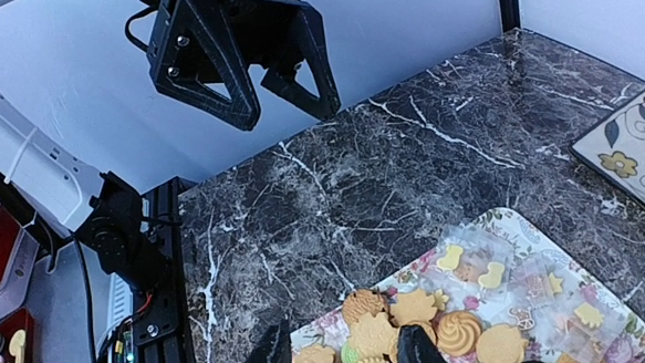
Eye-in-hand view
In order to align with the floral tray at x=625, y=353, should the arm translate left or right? Right
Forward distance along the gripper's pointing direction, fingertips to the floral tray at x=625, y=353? 6 centimetres
